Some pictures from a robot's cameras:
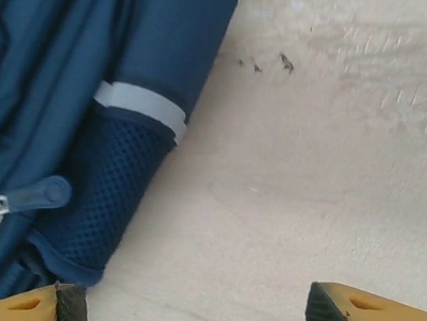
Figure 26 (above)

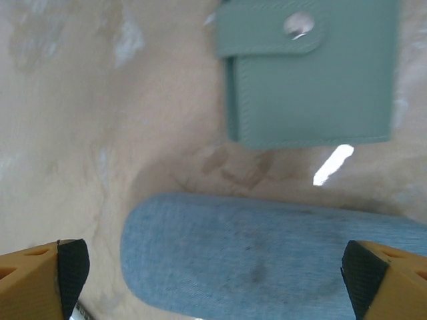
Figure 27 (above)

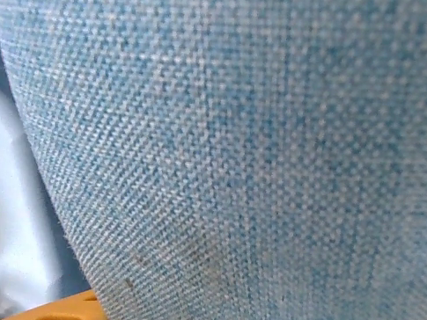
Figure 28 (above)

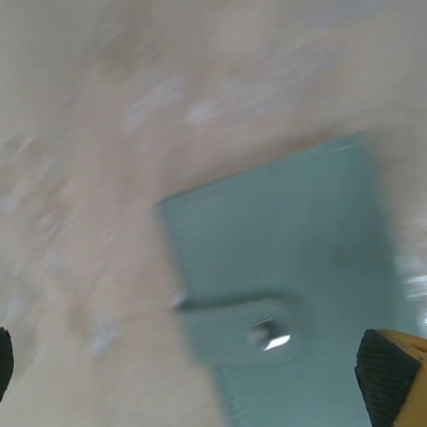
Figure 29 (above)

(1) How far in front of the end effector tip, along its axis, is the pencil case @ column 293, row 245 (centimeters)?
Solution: 4.1 cm
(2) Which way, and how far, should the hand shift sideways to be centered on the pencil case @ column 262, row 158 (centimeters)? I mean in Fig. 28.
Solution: 0.1 cm left
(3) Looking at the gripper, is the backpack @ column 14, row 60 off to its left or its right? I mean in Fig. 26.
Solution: left
